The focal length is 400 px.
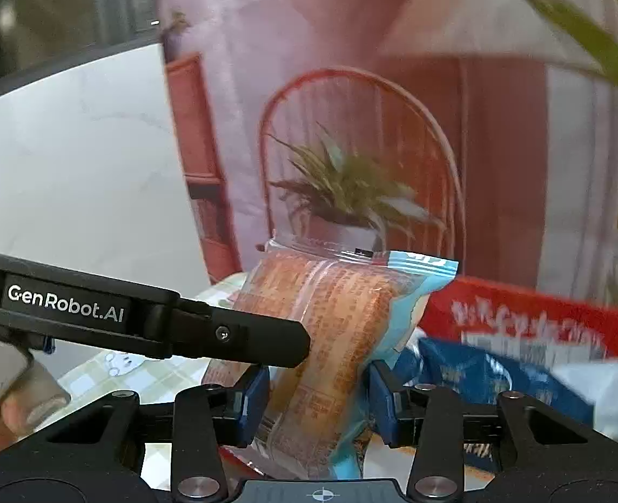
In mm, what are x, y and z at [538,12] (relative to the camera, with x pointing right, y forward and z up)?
(246, 330, 264)

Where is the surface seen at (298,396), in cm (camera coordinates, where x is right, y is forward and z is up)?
(-0.4, 13.4, -5.0)

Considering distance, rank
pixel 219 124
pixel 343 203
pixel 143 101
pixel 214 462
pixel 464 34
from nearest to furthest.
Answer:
pixel 214 462, pixel 464 34, pixel 343 203, pixel 219 124, pixel 143 101

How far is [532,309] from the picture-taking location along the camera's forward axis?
28.4cm

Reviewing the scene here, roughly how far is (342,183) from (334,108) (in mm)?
122

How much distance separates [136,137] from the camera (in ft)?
3.42

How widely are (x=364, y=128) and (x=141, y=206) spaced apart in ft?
2.56

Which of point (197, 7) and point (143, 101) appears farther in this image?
point (143, 101)

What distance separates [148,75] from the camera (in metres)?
1.01

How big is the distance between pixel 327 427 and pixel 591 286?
43.9 cm

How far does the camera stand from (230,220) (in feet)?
3.06

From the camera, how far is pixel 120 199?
1071 mm

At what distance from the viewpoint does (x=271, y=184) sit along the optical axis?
0.78 m

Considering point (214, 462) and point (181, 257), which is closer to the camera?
point (214, 462)

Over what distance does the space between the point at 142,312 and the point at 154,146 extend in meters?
1.09

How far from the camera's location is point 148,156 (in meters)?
1.07

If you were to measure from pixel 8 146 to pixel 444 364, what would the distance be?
1180 mm

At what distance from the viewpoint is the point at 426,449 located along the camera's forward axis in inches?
2.59

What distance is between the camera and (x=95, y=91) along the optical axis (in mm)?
958

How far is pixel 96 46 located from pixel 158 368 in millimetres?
1097

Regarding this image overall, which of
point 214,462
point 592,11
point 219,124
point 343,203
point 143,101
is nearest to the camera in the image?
point 214,462

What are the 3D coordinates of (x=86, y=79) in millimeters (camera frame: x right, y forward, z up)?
(-622, 936, 488)
